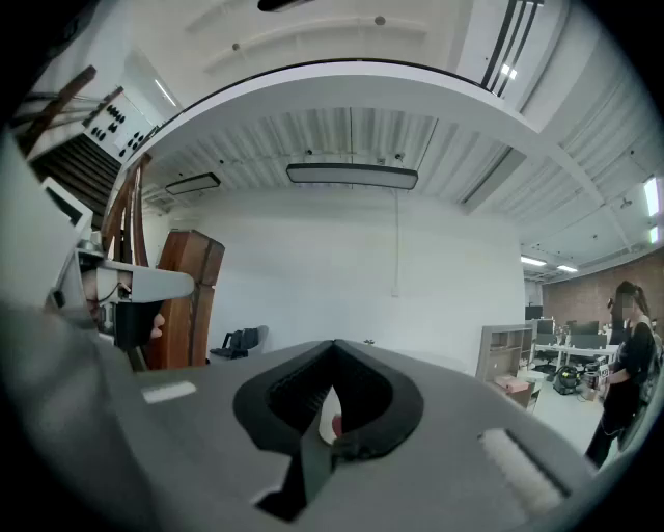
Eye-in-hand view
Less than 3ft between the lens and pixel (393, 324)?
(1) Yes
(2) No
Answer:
(2)
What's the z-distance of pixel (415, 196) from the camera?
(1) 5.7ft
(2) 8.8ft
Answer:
(1)
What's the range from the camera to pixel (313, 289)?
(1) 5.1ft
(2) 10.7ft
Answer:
(1)
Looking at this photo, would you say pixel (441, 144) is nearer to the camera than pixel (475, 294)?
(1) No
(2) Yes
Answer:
(2)
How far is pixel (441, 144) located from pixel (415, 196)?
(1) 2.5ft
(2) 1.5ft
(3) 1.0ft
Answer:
(1)
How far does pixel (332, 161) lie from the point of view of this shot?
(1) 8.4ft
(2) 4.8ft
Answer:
(2)
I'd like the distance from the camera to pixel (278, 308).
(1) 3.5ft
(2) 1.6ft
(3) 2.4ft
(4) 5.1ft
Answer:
(4)
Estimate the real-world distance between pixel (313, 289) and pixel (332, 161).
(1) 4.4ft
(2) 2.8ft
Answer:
(1)
